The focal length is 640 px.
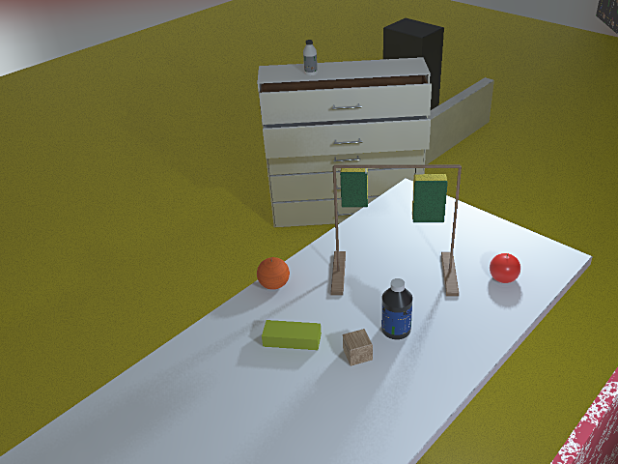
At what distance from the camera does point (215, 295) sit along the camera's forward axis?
2.91 meters

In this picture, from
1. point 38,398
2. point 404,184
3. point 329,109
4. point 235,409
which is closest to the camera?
point 235,409

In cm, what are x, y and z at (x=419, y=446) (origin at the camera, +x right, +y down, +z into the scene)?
(20.8, 40.3, 119.3)

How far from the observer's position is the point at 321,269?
1.62 metres

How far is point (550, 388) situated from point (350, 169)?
4.725 ft

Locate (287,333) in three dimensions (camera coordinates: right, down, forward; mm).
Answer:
(-47, 221, 1406)

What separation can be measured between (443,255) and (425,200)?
0.26 metres

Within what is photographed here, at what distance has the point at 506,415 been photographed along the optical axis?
2285 mm

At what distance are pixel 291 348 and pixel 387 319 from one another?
22.2cm

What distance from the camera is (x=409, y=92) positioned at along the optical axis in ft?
9.03

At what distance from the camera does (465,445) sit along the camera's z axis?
2.20m

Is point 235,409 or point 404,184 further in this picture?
point 404,184

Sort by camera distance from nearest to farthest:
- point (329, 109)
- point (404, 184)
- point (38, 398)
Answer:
point (404, 184) → point (38, 398) → point (329, 109)

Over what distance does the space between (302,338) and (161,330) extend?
4.934 ft

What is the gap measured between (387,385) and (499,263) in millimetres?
424

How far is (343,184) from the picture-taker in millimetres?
1441

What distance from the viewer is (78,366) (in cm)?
261.5

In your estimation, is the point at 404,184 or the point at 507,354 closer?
the point at 507,354

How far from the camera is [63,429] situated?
1282 millimetres

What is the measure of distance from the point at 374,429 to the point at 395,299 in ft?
0.91

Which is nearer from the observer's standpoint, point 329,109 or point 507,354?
point 507,354

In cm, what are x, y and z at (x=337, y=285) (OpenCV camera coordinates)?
(7.0, 13.0, 155.1)

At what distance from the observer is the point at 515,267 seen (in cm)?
149.6
